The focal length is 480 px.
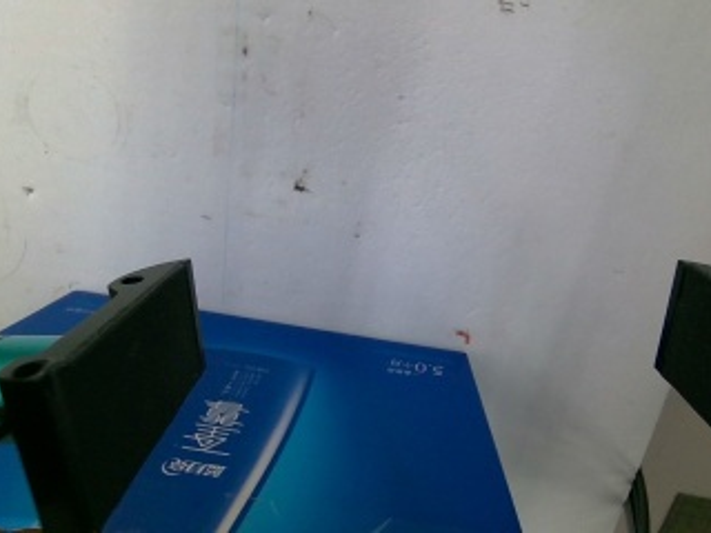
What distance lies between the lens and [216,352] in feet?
0.855

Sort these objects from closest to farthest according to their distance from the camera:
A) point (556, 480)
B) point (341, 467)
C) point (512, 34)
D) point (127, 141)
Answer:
point (341, 467) < point (512, 34) < point (127, 141) < point (556, 480)

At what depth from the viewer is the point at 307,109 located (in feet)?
0.868

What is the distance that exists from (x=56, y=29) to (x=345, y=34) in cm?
15.0

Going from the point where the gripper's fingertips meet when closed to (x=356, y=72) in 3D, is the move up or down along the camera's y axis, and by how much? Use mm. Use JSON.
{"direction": "up", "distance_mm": 111}

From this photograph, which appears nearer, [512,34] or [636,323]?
[512,34]

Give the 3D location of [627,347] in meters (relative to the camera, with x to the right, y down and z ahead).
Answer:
(0.177, 0.053, 0.301)

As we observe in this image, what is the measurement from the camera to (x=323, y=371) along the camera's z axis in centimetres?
25.7

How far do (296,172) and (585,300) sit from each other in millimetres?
192

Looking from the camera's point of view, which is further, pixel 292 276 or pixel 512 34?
pixel 292 276

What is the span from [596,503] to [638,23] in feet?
1.047

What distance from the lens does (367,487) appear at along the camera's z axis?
18.4cm

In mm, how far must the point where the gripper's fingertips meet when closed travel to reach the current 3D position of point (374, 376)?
158

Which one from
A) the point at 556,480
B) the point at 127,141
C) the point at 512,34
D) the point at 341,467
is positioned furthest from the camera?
the point at 556,480

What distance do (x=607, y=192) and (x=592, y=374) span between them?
12.1 centimetres

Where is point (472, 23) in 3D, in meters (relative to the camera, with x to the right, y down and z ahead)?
(0.061, -0.127, 0.246)

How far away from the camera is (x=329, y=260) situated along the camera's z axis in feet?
0.955

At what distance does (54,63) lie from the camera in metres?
0.264

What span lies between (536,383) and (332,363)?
14.1cm

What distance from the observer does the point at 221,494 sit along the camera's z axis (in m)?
0.172

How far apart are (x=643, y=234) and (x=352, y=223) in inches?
6.84

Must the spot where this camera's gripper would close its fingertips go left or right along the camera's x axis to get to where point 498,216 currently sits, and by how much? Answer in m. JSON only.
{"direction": "right", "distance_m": 0.067}

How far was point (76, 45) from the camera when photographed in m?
0.261

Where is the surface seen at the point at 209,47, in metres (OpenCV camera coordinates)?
(-0.076, -0.115, 0.257)

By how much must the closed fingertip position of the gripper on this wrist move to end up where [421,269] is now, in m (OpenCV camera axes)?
(0.023, -0.005, 0.177)

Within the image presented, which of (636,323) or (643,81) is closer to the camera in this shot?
(643,81)

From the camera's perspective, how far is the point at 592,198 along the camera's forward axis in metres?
0.272
